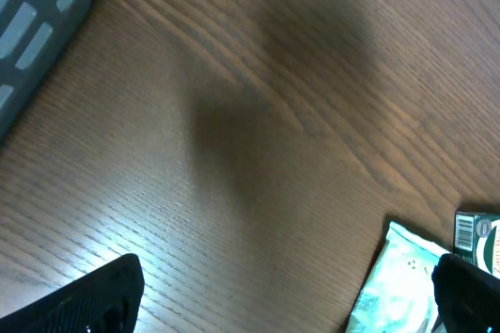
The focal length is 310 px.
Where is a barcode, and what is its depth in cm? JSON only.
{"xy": [463, 235], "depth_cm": 28.0}
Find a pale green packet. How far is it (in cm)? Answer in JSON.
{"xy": [397, 306], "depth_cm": 24.0}
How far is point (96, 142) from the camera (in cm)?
20.6
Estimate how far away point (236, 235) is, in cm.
23.3
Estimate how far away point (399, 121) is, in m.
0.27
